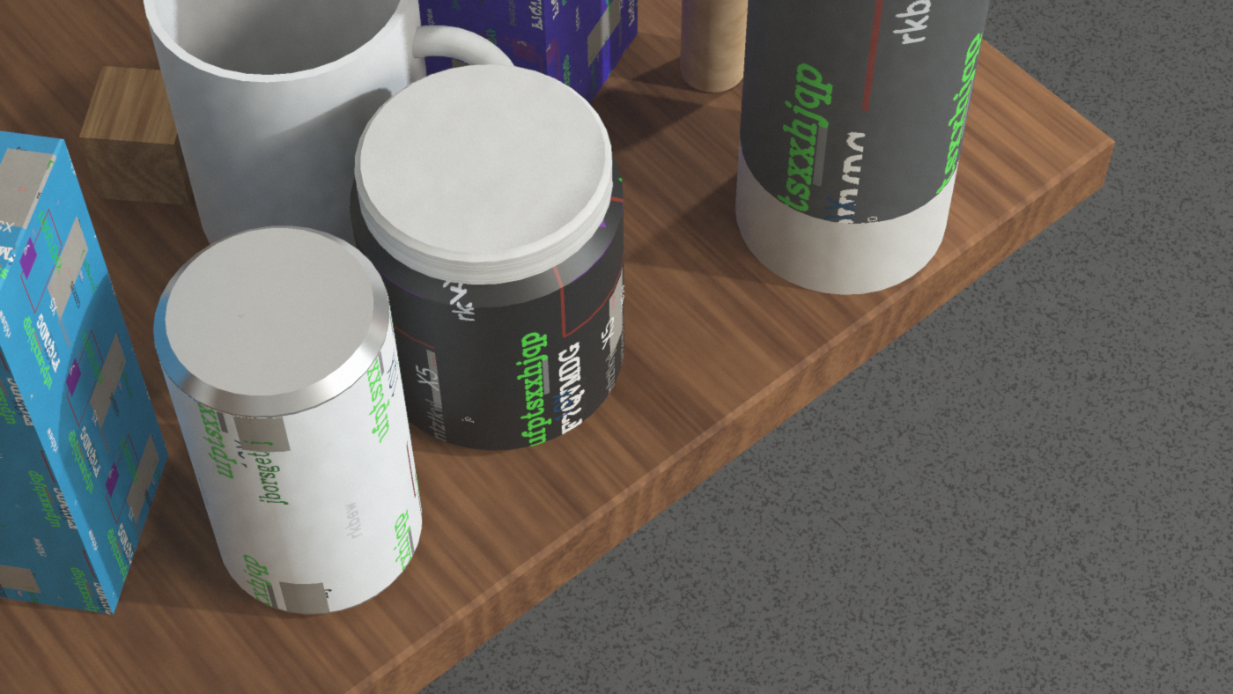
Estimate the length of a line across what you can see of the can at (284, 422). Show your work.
Physical size ≈ 6.4 cm
Edge pixels: (188, 453), (402, 386)
Size in pixels = √((402 − 188)² + (453 − 386)²) = 224 px
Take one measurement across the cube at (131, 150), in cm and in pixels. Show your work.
Physical size ≈ 5.0 cm
Edge pixels: (110, 66), (145, 200)
Size in pixels = √((145 − 110)² + (200 − 66)²) = 138 px
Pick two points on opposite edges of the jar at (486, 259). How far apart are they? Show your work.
Physical size ≈ 12.7 cm
Edge pixels: (485, 64), (488, 450)
Size in pixels = √((488 − 485)² + (450 − 64)²) = 386 px
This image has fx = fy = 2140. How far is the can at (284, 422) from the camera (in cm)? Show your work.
Distance from the camera = focal length × physical size / size in pixels = 2140 × 6.4 / 224 = 61.1 cm
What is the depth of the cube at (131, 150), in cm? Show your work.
Distance from the camera = focal length × physical size / size in pixels = 2140 × 5.0 / 138 = 77.5 cm
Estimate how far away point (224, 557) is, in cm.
67.7
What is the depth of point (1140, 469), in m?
1.429
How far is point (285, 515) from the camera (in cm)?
62.5
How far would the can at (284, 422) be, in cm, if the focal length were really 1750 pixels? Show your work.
Distance from the camera = focal length × physical size / size in pixels = 1750 × 6.4 / 224 = 50.0 cm
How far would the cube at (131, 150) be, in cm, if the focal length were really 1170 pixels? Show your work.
Distance from the camera = focal length × physical size / size in pixels = 1170 × 5.0 / 138 = 42.4 cm
